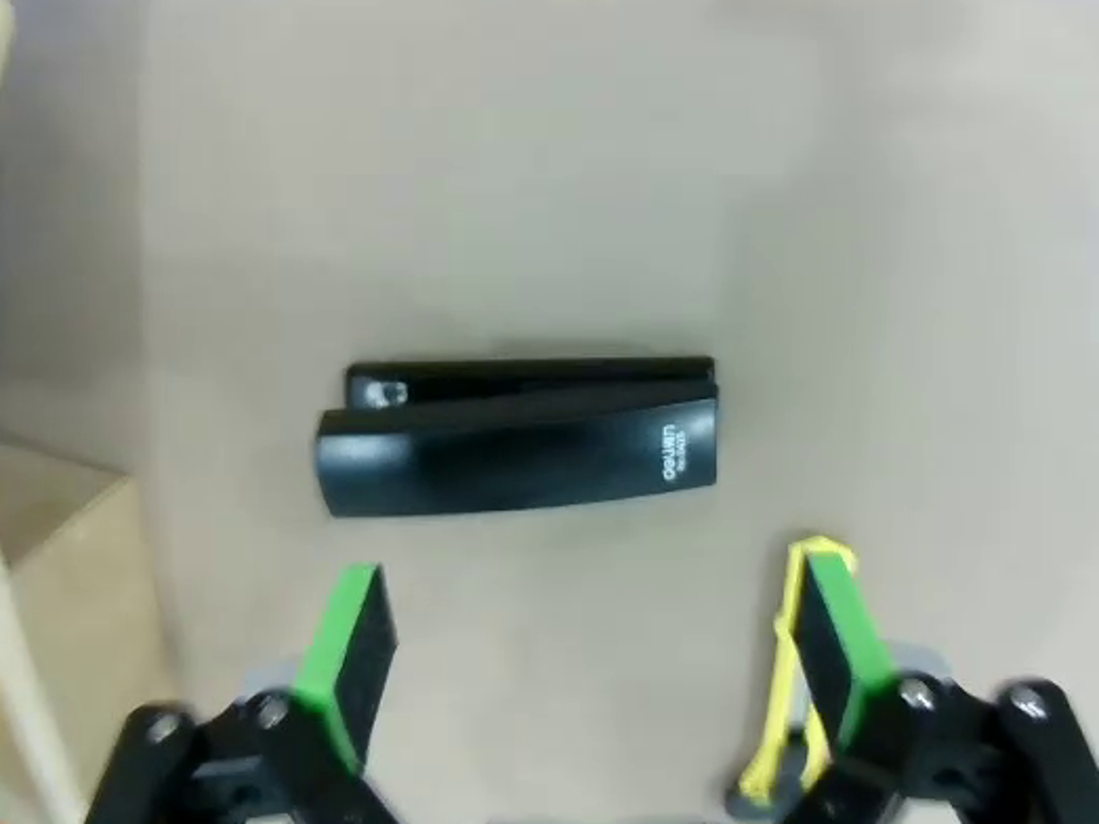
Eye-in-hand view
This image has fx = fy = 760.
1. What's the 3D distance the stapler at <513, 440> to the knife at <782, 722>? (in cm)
17 cm.
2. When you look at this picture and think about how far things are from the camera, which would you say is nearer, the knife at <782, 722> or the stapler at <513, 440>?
The stapler.
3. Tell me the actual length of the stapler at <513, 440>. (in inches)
4 in.
